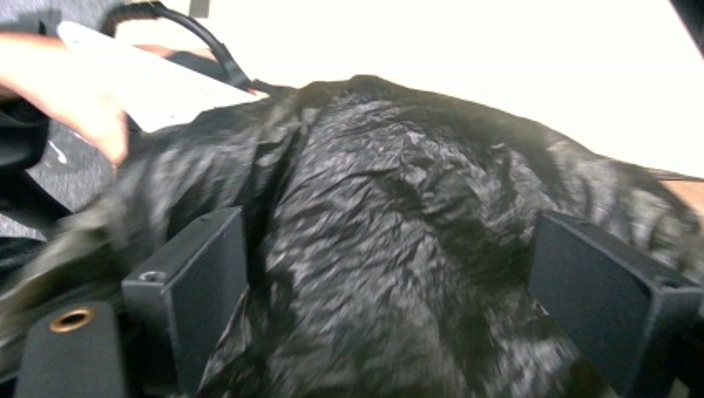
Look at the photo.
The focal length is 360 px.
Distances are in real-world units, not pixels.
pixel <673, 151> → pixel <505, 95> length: 6.7 inches
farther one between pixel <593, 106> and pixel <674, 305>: pixel <593, 106>
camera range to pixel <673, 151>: 13.7 inches
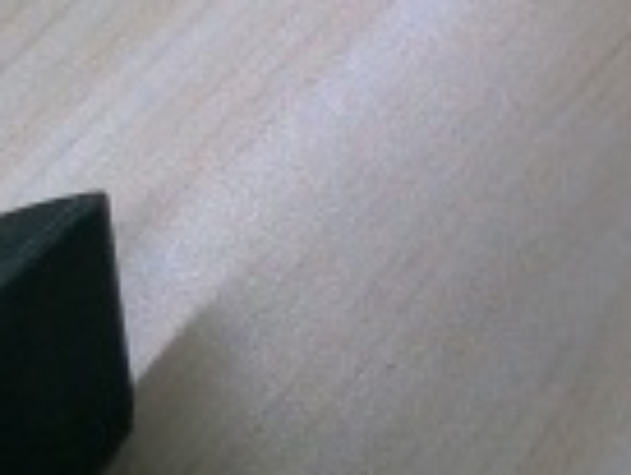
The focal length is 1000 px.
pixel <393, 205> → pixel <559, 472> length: 1.3 inches
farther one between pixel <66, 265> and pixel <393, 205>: pixel <393, 205>
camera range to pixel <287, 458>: 4.0 inches
